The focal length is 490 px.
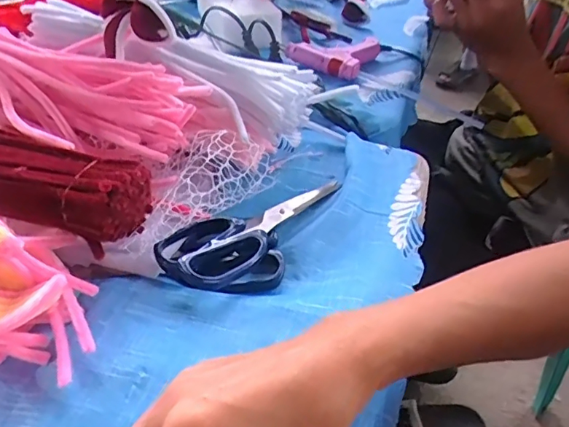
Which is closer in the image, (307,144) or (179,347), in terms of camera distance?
(179,347)

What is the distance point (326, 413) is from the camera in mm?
197

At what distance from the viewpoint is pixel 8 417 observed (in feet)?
0.861

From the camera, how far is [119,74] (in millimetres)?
405

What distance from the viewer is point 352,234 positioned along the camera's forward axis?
38.5 centimetres

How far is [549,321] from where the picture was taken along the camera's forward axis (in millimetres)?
249

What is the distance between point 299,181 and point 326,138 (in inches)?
2.88

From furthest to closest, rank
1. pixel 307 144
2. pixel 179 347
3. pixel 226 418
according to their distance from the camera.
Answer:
pixel 307 144, pixel 179 347, pixel 226 418

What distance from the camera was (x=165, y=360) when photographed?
0.283 m

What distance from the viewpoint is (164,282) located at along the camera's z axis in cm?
34.0

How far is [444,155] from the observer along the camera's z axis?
0.880 meters

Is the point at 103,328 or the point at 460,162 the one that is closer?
the point at 103,328

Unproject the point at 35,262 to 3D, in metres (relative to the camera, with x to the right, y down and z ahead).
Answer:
(-0.152, 0.030, 0.298)

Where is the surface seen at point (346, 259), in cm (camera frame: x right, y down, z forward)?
(4.6, 3.5, 36.4)

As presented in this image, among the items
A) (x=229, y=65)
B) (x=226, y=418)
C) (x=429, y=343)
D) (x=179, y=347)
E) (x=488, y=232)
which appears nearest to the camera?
(x=226, y=418)

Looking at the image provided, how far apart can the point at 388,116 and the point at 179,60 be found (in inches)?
9.35

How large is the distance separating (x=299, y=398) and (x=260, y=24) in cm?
45.5

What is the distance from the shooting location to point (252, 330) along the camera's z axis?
302 millimetres

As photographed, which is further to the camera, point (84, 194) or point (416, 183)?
point (416, 183)

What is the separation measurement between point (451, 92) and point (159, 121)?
2.438m

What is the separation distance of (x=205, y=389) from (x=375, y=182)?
0.922ft

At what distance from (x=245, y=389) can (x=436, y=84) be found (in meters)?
2.497

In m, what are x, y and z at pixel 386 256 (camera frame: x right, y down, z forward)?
(0.078, 0.033, 0.374)
